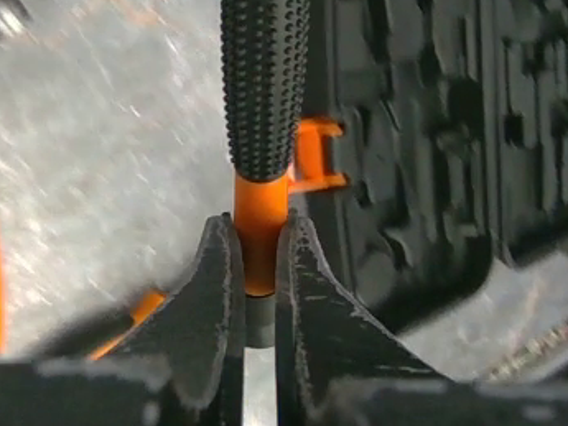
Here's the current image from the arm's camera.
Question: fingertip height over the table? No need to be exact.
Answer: 193 mm

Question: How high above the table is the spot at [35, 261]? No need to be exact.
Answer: 0 mm

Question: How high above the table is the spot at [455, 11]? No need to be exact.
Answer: 26 mm

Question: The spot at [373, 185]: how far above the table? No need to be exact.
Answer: 21 mm

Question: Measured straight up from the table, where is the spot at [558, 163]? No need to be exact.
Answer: 24 mm

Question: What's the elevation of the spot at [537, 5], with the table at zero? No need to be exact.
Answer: 18 mm

